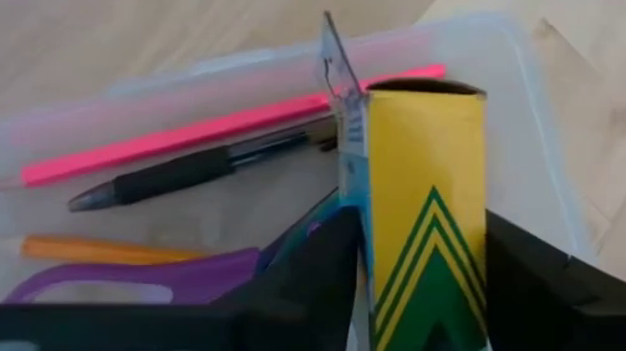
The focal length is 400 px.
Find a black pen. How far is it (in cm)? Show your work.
Location: (207, 166)
Edge pixels: (197, 152), (205, 180)
Apparent size = √((205 − 197)² + (180 − 152)²) = 29 px
Real size ≈ 1.1 cm
Distance from the camera = focal length × real size ÷ apparent size = 400 × 1.1 ÷ 29 = 15.2 cm
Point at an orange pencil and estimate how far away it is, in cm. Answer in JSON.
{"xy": [37, 247], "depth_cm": 13.3}
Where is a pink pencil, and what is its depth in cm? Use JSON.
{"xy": [62, 167], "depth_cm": 13.7}
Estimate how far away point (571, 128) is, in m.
0.201
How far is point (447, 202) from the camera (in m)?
0.083
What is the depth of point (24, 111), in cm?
14.1
